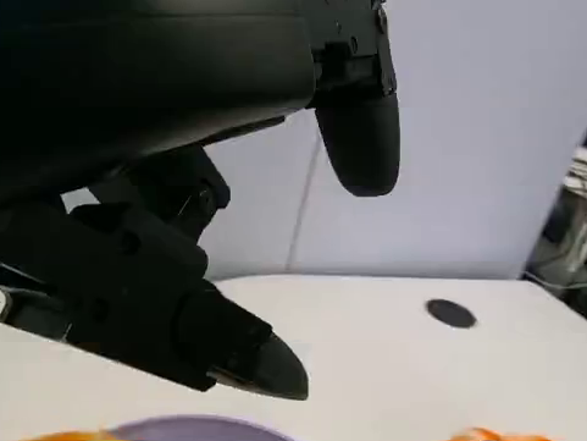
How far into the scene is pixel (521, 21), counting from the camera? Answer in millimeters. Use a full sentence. In this image, the depth of pixel (521, 21) is roughly 543 mm.
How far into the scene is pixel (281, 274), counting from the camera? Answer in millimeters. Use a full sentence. In this image, the depth of pixel (281, 274) is roughly 594 mm.
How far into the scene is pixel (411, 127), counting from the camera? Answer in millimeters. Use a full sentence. In this image, the depth of pixel (411, 127) is roughly 565 mm.
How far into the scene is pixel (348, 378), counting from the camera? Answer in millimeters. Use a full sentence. In this image, the depth of pixel (348, 378) is roughly 427 mm.
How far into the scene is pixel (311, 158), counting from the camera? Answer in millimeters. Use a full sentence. In this image, the depth of pixel (311, 158) is roughly 544 mm.
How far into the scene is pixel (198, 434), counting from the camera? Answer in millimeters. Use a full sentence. In this image, the depth of pixel (198, 434) is roughly 310 mm.
